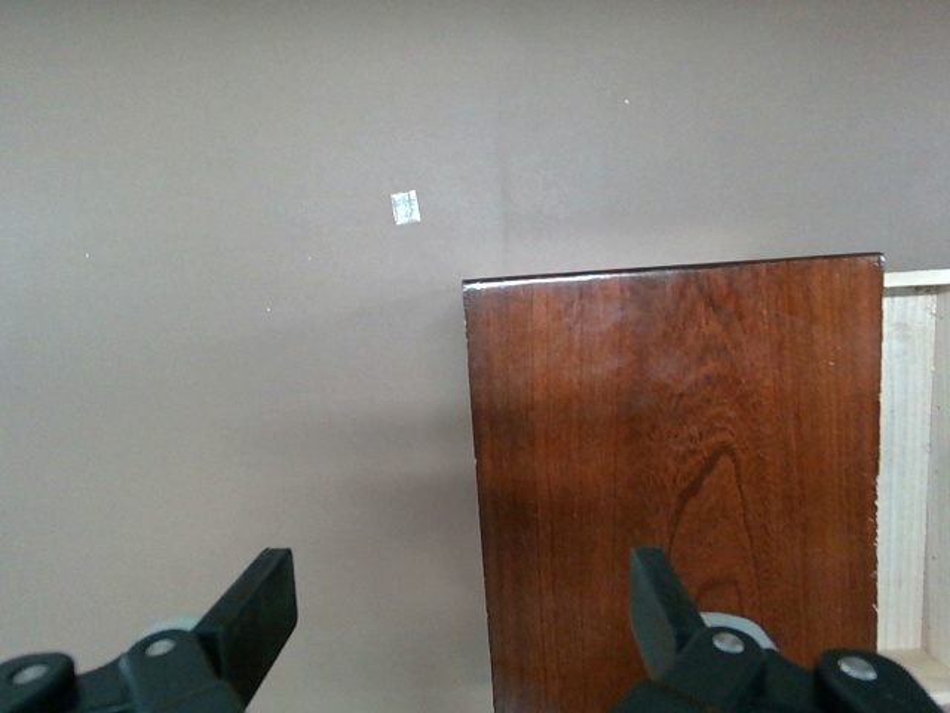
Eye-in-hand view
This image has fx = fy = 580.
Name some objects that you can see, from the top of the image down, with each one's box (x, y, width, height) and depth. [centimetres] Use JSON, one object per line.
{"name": "white tape piece", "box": [390, 190, 32, 36], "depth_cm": 54.9}
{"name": "brown wooden board", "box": [463, 255, 420, 458], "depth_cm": 35.7}
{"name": "light wooden shelf", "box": [877, 270, 73, 436], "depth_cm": 46.1}

